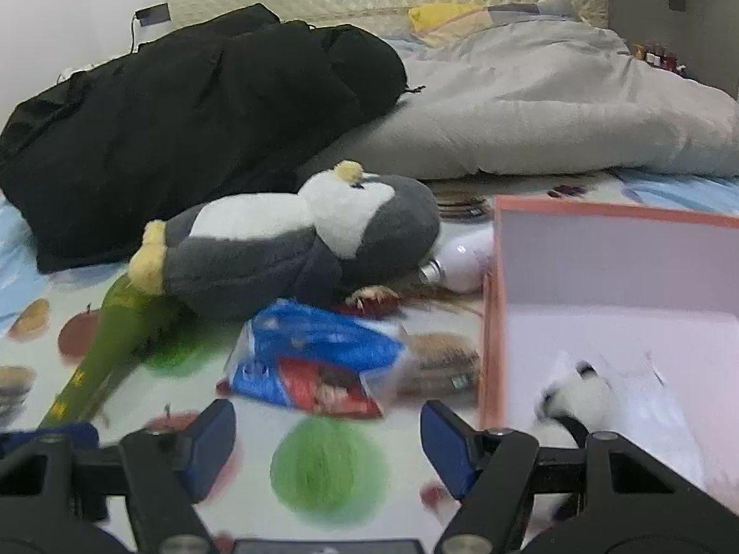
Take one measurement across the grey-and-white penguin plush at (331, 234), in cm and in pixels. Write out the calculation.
Real size: about 31.1 cm
Opposite edges: (142, 291), (436, 203)
Apparent size = sqrt((436 - 142)^2 + (291 - 203)^2) = 307 px
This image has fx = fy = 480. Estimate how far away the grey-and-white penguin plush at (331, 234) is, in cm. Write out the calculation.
Distance = focal length * real size / apparent size = 480 * 31.1 / 307 = 48.6 cm
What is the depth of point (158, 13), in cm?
179.9
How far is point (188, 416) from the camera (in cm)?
40.2
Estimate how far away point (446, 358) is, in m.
0.43
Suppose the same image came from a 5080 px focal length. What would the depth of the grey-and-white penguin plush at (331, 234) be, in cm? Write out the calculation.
Distance = focal length * real size / apparent size = 5080 * 31.1 / 307 = 514.6 cm
